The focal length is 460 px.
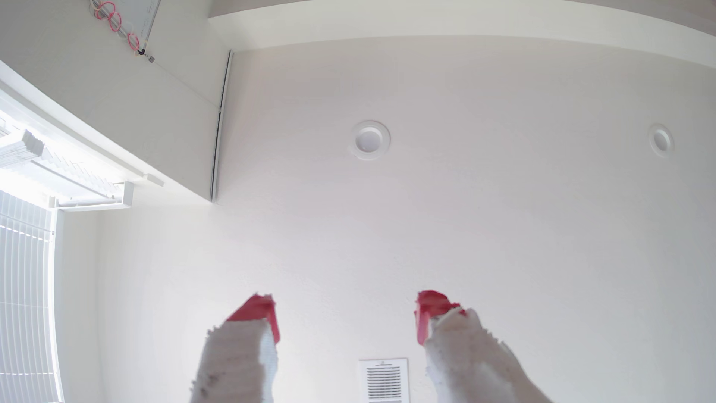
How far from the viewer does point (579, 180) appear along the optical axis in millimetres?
1122

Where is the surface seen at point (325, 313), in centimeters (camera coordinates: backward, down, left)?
(-111.6, 25.4, 12.5)

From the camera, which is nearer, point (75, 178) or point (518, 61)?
point (75, 178)

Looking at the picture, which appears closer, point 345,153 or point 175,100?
point 175,100

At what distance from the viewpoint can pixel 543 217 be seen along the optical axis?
1113 millimetres

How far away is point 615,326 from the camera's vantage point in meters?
1.02

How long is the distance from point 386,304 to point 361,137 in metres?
0.44

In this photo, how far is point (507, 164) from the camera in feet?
3.79

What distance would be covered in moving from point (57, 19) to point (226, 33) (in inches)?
29.09

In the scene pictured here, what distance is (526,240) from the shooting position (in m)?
1.10

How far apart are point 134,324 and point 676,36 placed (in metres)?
1.93

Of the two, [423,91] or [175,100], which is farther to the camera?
[423,91]

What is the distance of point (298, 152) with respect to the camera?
48.27 inches

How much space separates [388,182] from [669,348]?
946 millimetres

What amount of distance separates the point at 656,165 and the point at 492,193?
1.756 feet

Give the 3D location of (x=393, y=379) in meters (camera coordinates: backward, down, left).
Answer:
(-1.011, 0.392, -0.040)

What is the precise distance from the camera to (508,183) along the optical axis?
45.01 inches

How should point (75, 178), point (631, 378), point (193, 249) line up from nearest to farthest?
point (75, 178) → point (631, 378) → point (193, 249)

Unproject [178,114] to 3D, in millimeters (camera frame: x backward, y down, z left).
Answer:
(-1051, -246, 502)

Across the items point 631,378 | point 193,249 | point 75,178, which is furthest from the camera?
point 193,249

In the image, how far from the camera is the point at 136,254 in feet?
3.96

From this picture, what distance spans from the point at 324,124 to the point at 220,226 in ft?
1.31

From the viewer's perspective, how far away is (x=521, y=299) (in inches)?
42.24
